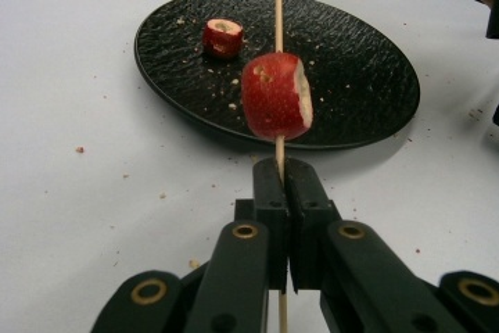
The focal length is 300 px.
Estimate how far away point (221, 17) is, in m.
0.26
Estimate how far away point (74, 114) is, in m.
0.18
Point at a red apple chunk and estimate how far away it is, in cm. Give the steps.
Location: (276, 97)
Edges: (277, 53), (277, 135)
Span in pixels = 135 - 53 = 82 px
True span ≈ 2.4 cm
Distance from the camera = focal length · true span / span in pixels = 300 · 2.4 / 82 = 8.8 cm
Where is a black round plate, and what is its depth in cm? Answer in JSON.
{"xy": [372, 90], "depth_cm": 22.1}
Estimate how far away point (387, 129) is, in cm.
18.1
